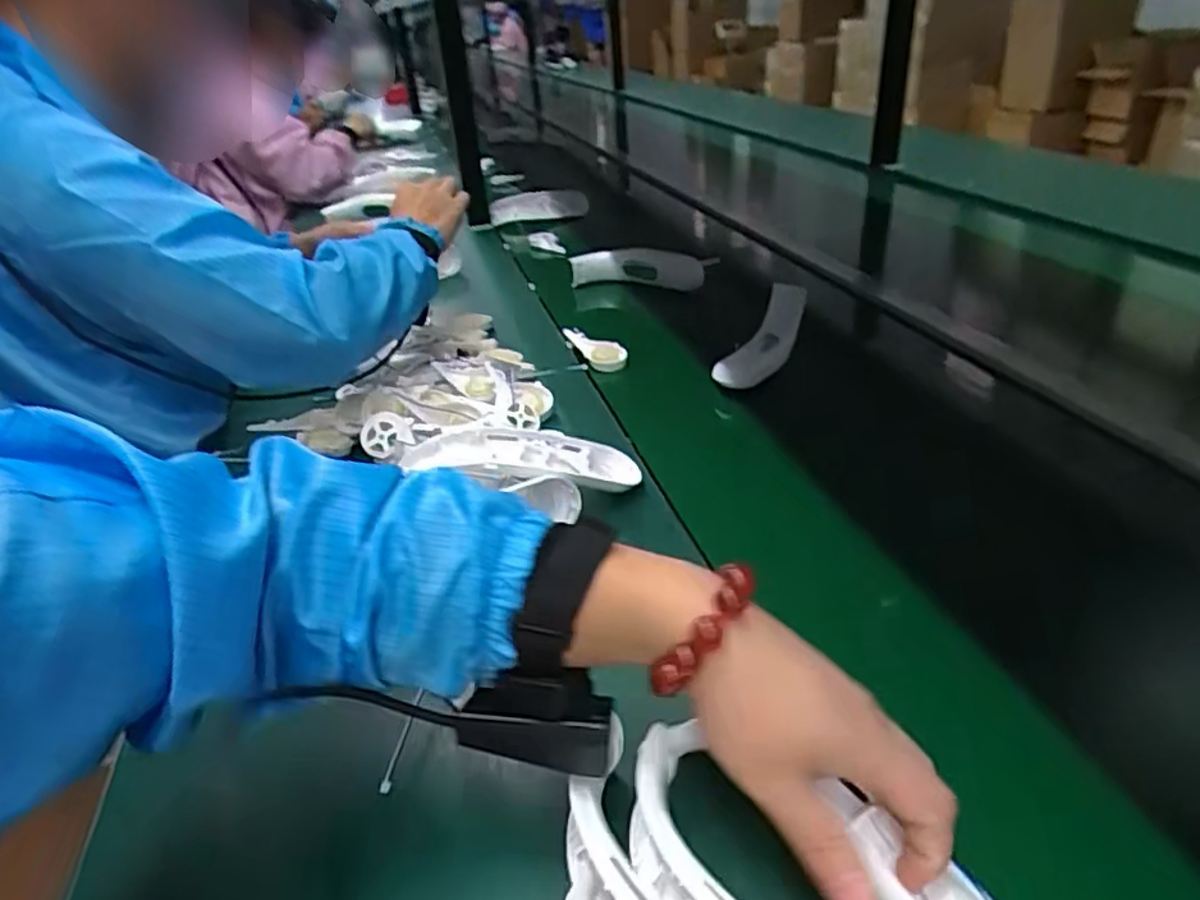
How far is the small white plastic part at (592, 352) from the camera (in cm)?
89.2
